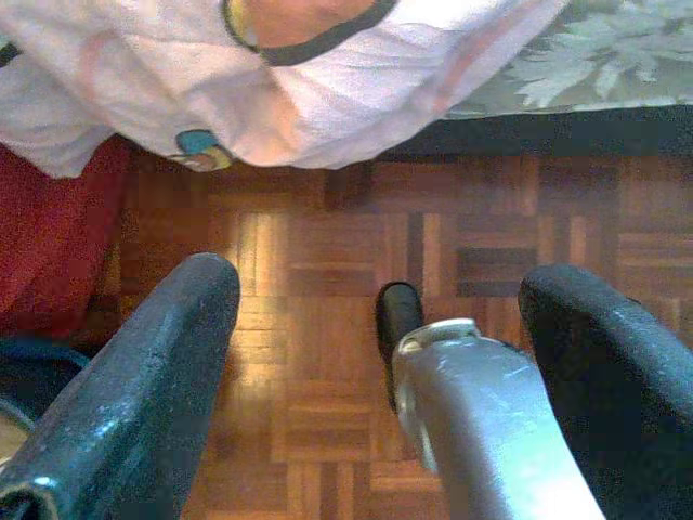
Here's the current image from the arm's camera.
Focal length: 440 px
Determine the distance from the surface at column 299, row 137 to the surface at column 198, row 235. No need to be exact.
~43 cm
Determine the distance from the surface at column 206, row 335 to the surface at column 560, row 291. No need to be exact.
~7 cm
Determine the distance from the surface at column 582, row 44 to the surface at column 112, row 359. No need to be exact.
~37 cm
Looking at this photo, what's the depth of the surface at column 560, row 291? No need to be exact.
~9 cm
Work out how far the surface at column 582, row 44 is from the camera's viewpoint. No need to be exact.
~31 cm
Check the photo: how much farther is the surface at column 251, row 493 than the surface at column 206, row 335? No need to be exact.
~61 cm
